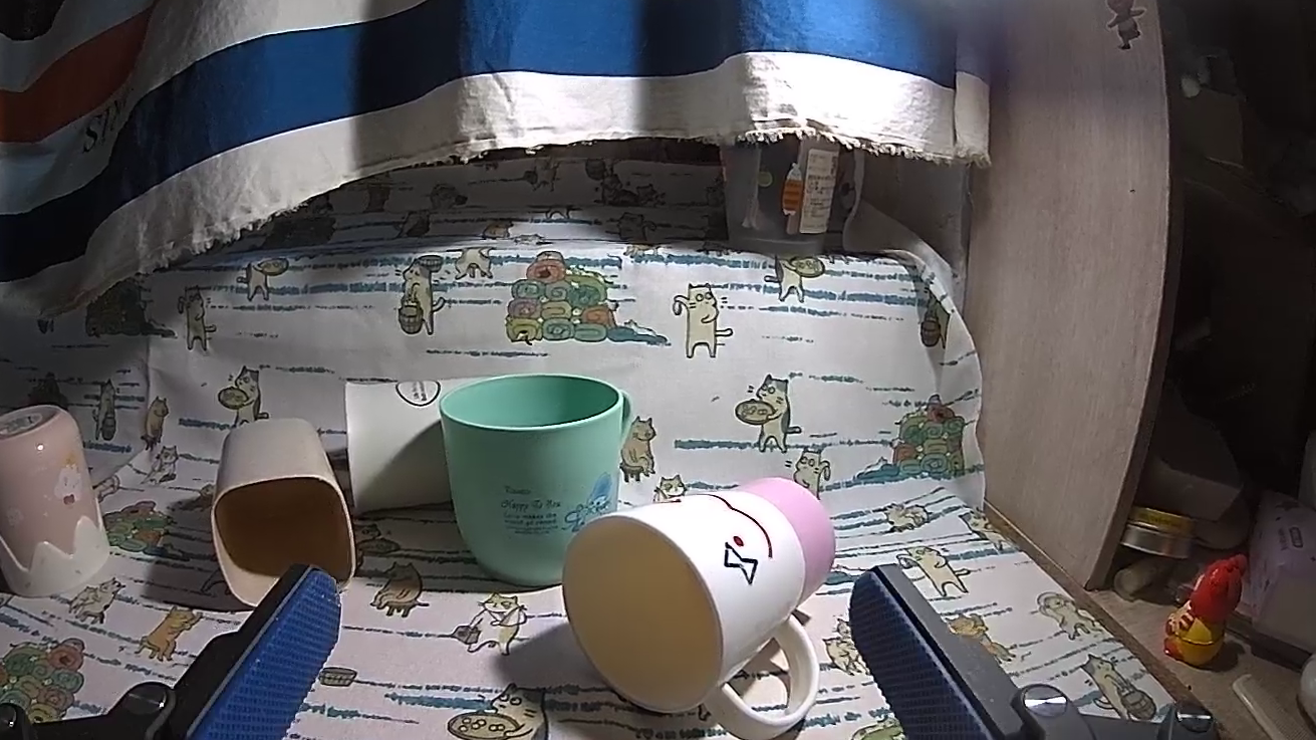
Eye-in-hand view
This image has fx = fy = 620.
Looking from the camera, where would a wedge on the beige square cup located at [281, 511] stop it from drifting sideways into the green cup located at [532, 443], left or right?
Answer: right
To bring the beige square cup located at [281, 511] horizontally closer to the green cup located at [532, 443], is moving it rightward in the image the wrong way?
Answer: no
